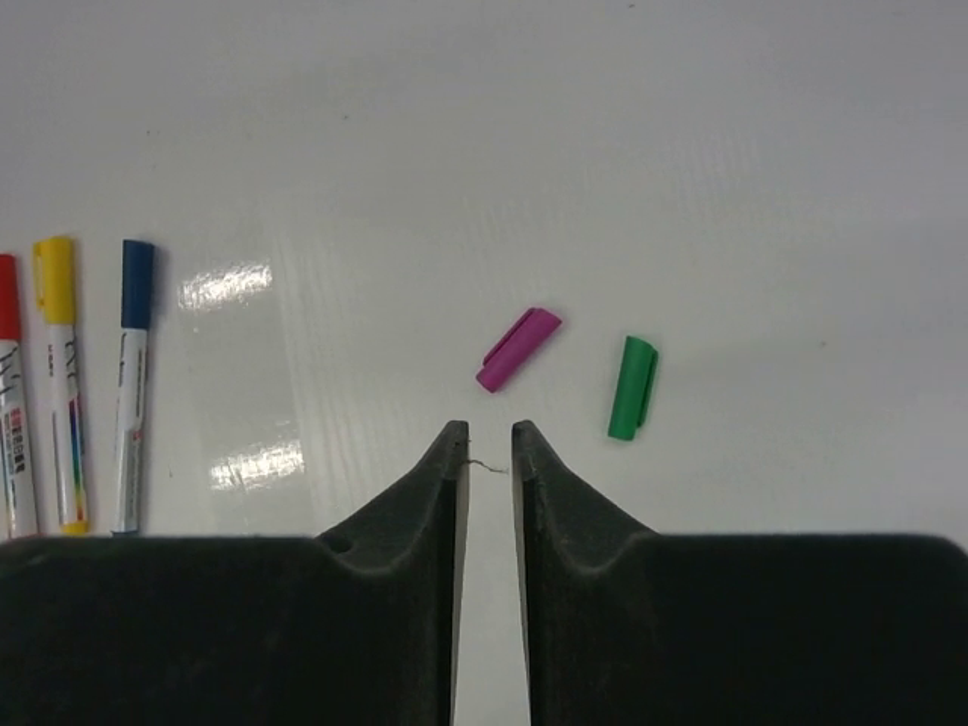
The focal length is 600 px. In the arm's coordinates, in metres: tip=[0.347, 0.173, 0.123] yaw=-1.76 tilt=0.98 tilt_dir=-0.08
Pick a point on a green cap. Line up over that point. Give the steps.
Green cap: at (634, 387)
Where the gripper would land: (531, 427)
Error right in the picture ≈ 0.043 m
Error up in the picture ≈ 0.016 m
Picture right, in the arm's axes = (cos(yaw), sin(yaw)) = (cos(-1.76), sin(-1.76)) = (-0.188, -0.982)
Picture up, in the arm's axes = (-sin(yaw), cos(yaw)) = (0.982, -0.188)
Move = error right × picture right + error up × picture up = 0.043 × (-0.188, -0.982) + 0.016 × (0.982, -0.188) = (0.008, -0.045) m
Target = tip + move = (0.347, 0.173) + (0.008, -0.045) = (0.355, 0.128) m
Distance to move = √(0.008² + (-0.045)²) = 0.046 m
Lined up before moving (within 0.02 m)? 0.046 ≥ 0.02, so no
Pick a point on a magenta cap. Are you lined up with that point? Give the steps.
Magenta cap: at (518, 348)
Where the gripper would land: (531, 427)
Error right in the picture ≈ -0.004 m
Error up in the picture ≈ 0.033 m
Picture right, in the arm's axes = (cos(yaw), sin(yaw)) = (cos(-1.76), sin(-1.76)) = (-0.188, -0.982)
Picture up, in the arm's axes = (-sin(yaw), cos(yaw)) = (0.982, -0.188)
Move = error right × picture right + error up × picture up = -0.004 × (-0.188, -0.982) + 0.033 × (0.982, -0.188) = (0.033, -0.002) m
Target = tip + move = (0.347, 0.173) + (0.033, -0.002) = (0.380, 0.171) m
Distance to move = √(0.033² + (-0.002)²) = 0.033 m
Lined up (within 0.02 m)? 0.033 ≥ 0.02, so no
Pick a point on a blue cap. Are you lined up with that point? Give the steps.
Blue cap: at (138, 286)
Where the gripper would land: (531, 427)
Error right in the picture ≈ -0.176 m
Error up in the picture ≈ 0.064 m
Picture right, in the arm's axes = (cos(yaw), sin(yaw)) = (cos(-1.76), sin(-1.76)) = (-0.188, -0.982)
Picture up, in the arm's axes = (-sin(yaw), cos(yaw)) = (0.982, -0.188)
Move = error right × picture right + error up × picture up = -0.176 × (-0.188, -0.982) + 0.064 × (0.982, -0.188) = (0.096, 0.161) m
Target = tip + move = (0.347, 0.173) + (0.096, 0.161) = (0.443, 0.334) m
Distance to move = √(0.096² + 0.161²) = 0.187 m
Lined up (within 0.02 m)? 0.187 ≥ 0.02, so no
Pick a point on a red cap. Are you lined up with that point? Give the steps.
Red cap: at (8, 295)
Where the gripper would land: (531, 427)
Error right in the picture ≈ -0.245 m
Error up in the picture ≈ 0.063 m
Picture right, in the arm's axes = (cos(yaw), sin(yaw)) = (cos(-1.76), sin(-1.76)) = (-0.188, -0.982)
Picture up, in the arm's axes = (-sin(yaw), cos(yaw)) = (0.982, -0.188)
Move = error right × picture right + error up × picture up = -0.245 × (-0.188, -0.982) + 0.063 × (0.982, -0.188) = (0.108, 0.229) m
Target = tip + move = (0.347, 0.173) + (0.108, 0.229) = (0.455, 0.402) m
Distance to move = √(0.108² + 0.229²) = 0.253 m
Lined up (within 0.02 m)? 0.253 ≥ 0.02, so no
